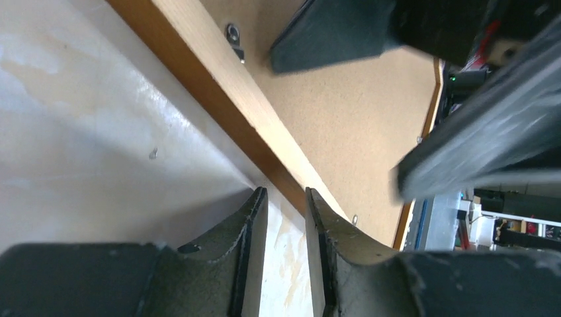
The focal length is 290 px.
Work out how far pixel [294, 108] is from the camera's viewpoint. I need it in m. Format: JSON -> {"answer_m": 0.165}
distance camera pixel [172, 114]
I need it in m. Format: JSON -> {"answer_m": 0.109}
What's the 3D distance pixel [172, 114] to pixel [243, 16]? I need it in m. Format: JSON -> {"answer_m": 0.054}
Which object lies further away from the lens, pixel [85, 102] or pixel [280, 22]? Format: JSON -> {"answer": "pixel [280, 22]"}
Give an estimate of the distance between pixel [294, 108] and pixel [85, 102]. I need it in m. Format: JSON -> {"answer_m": 0.104}
